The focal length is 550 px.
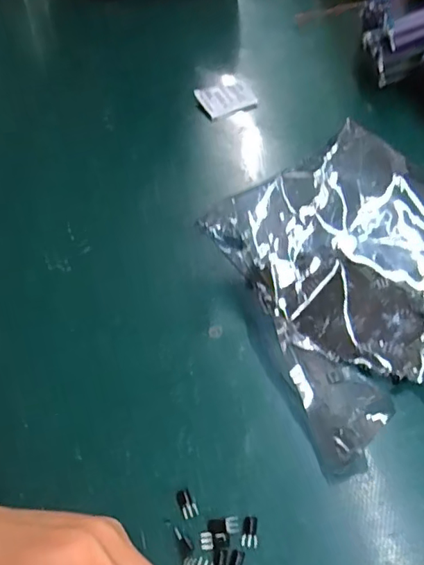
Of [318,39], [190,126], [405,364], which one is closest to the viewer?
[405,364]

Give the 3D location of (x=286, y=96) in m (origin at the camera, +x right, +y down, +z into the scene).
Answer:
(0.057, -0.139, 0.434)

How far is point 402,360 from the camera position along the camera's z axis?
26.4cm

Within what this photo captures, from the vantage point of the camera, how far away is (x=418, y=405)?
25.2 cm

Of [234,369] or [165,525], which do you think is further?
[234,369]

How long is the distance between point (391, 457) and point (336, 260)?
0.105m

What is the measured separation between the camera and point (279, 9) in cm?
52.4

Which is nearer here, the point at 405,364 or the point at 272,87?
the point at 405,364

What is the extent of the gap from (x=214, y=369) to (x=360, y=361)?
7.2cm

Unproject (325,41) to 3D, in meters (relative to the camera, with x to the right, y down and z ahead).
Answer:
(0.095, -0.197, 0.483)

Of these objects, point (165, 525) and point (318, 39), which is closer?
point (165, 525)

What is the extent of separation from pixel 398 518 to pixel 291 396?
2.71 inches

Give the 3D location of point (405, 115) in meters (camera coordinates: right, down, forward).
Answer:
(0.141, -0.120, 0.418)

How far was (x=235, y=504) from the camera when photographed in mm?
225

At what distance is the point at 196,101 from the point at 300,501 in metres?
0.302

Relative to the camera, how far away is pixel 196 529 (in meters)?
0.217

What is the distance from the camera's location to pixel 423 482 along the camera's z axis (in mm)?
230

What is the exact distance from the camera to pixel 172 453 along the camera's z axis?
240mm

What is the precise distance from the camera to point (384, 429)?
24.5cm

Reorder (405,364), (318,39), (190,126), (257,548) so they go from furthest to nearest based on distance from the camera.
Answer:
(318,39) > (190,126) > (405,364) > (257,548)

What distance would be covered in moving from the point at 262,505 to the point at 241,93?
1.010ft

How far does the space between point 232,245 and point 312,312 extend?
0.058 m

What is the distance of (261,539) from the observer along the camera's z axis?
0.705 feet
